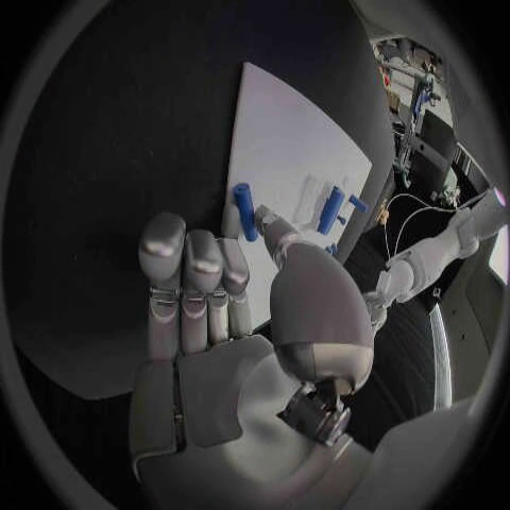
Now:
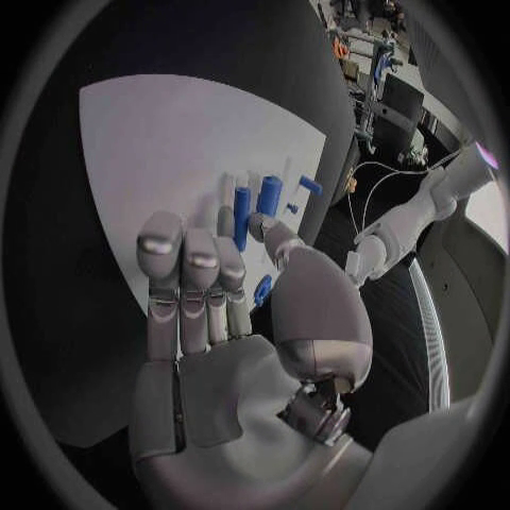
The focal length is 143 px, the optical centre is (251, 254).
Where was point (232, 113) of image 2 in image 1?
[321, 130]
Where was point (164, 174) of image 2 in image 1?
[278, 157]
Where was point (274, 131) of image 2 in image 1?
[341, 151]
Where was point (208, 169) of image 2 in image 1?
[302, 166]
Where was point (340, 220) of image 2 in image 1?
[370, 249]
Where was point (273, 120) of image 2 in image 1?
[342, 142]
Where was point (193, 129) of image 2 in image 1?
[300, 133]
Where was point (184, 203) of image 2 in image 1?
[282, 184]
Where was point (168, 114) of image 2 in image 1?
[290, 115]
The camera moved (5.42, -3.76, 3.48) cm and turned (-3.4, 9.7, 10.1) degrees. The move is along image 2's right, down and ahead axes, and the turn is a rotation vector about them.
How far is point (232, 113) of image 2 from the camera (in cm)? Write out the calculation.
Same point in image 1: (321, 130)
Lens distortion: too large to triangulate
Depth by eye ≈ 10.0 cm
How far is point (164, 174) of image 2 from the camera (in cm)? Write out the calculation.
Same point in image 1: (278, 157)
Lens distortion: too large to triangulate
Depth by eye ≈ 8.7 cm
